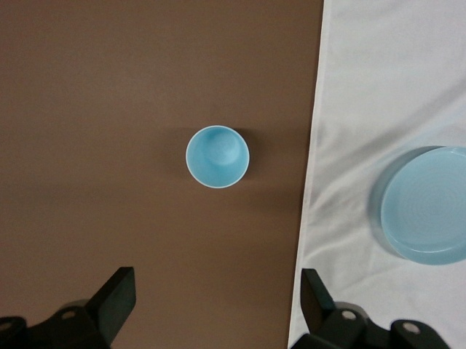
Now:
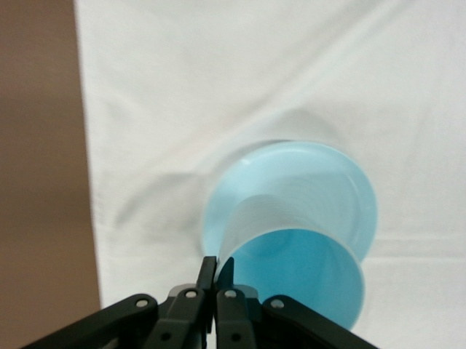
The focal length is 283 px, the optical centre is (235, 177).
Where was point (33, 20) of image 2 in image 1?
[291, 73]
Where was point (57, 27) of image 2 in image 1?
[304, 77]
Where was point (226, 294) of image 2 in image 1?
on the gripper
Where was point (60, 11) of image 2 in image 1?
[307, 68]
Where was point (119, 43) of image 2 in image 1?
[338, 85]
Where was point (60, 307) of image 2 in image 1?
[269, 261]
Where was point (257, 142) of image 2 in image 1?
[419, 148]
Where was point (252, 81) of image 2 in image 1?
[420, 107]
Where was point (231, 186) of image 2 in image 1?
[400, 177]
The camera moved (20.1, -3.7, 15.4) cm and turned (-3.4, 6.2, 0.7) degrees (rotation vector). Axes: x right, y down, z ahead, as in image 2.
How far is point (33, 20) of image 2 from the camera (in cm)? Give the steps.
Match in image 1: (291, 73)
Lens distortion: small
With the camera's turn undone = (291, 73) rotated by (3.4, -6.2, -0.7) degrees = (259, 55)
Disparity in x = 259 - 33 = 226 px
Pixels from centre = 259 - 235 = 24 px
Depth = (focal length · move right - pixels from centre · move ahead) / disparity = (283 · 20.1 - 24 · 15.4) / 226 = (5688.3 - 369.6) / 226 = 5318.7 / 226 = 23.5 cm
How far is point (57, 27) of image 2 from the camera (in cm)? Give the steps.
Match in image 1: (304, 77)
Lens distortion: small
With the camera's turn undone = (304, 77) rotated by (3.4, -6.2, -0.7) degrees = (272, 59)
Disparity in x = 272 - 57 = 215 px
Pixels from centre = 272 - 235 = 37 px
Depth = (focal length · move right - pixels from centre · move ahead) / disparity = (283 · 20.1 - 37 · 15.4) / 215 = (5688.3 - 569.8) / 215 = 5118.5 / 215 = 23.8 cm
